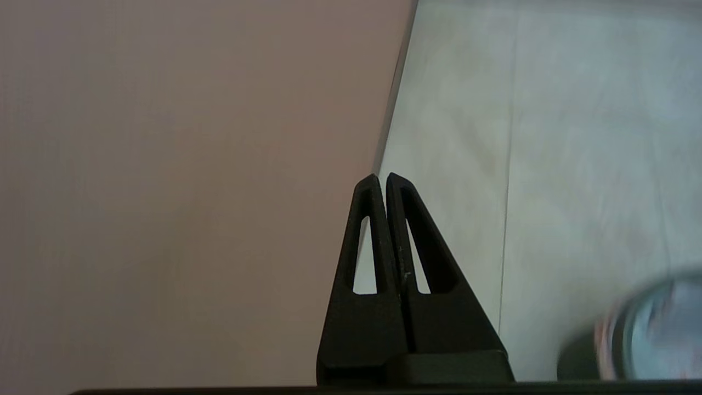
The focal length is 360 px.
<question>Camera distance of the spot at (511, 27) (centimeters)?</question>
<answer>106.4 cm</answer>
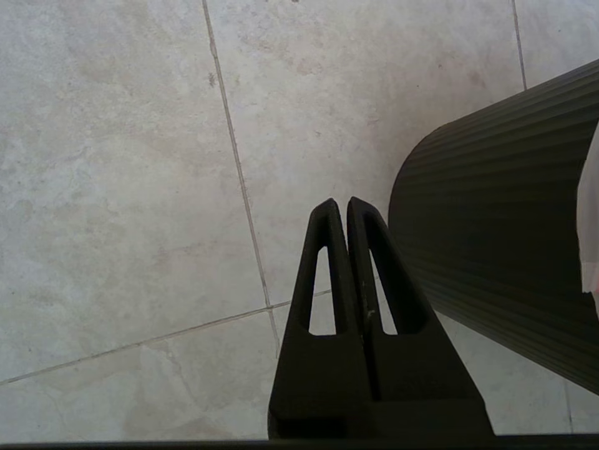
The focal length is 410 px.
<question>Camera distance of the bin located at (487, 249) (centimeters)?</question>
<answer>23.7 cm</answer>
